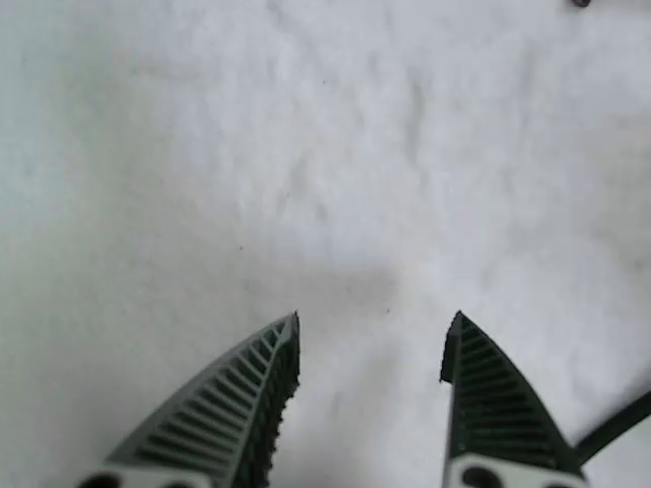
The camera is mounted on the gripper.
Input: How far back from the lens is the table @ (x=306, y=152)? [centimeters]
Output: Depth: 15.1 cm.
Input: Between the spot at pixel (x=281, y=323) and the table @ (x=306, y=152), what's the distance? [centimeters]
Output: Roughly 6.0 cm in a straight line.
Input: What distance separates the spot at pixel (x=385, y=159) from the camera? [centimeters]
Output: About 14.6 cm from the camera.
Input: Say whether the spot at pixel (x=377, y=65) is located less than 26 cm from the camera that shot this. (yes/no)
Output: Yes.
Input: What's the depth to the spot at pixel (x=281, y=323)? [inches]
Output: It's about 4.7 in away.
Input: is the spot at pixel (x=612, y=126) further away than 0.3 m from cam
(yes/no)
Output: No.
